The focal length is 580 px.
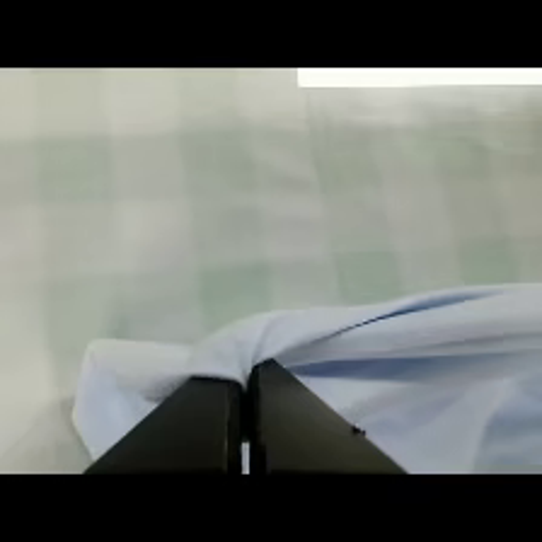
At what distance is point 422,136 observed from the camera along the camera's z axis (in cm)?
35.5

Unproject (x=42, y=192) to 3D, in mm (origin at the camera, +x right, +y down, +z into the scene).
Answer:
(-108, -45, 299)

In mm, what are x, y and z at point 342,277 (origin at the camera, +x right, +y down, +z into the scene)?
(50, -2, 322)

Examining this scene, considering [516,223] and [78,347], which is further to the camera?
[516,223]

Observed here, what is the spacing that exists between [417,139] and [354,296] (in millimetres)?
110

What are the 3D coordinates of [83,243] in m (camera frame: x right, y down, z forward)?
(-0.087, -0.019, 0.298)

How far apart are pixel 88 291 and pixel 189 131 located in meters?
0.104

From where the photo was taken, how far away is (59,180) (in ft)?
0.991

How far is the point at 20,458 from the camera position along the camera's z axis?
267mm

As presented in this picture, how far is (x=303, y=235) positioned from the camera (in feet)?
1.059

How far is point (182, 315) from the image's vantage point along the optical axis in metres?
0.299

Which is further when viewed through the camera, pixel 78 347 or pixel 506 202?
pixel 506 202

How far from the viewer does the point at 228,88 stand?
13.11 inches

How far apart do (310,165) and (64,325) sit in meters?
0.160

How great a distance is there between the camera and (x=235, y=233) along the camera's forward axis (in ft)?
1.034

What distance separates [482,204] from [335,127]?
102 mm

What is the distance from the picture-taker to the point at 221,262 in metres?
0.310

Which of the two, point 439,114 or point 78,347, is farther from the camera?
point 439,114

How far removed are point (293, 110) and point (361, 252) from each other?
9.2 centimetres

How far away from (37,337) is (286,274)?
131 millimetres

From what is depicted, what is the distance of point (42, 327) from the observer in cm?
28.4
